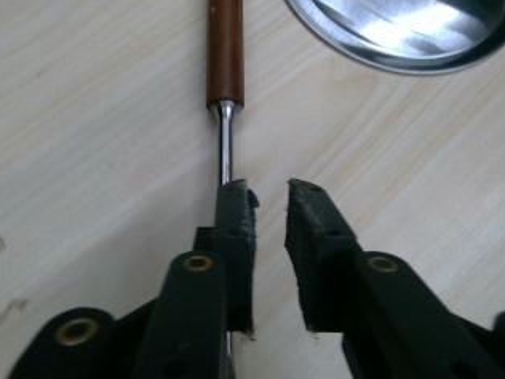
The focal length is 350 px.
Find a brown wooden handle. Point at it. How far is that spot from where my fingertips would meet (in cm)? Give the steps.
Where the fingertips would meet: at (267, 210), depth ≈ 11.4 cm
Brown wooden handle: at (222, 64), depth ≈ 15.6 cm
Ahead = object depth − fingertip depth = 15.6 − 11.4 = 4.2 cm
Right of the fingertips ≈ -1.6 cm
Down from the fingertips ≈ -6.3 cm
Straight-line distance = √(ahead² + right² + down²) = √(4.2² + (-1.6)² + (-6.3)²) = 7.7 cm
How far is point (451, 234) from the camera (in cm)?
16.1
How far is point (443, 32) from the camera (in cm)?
18.4
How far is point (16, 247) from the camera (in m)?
0.145
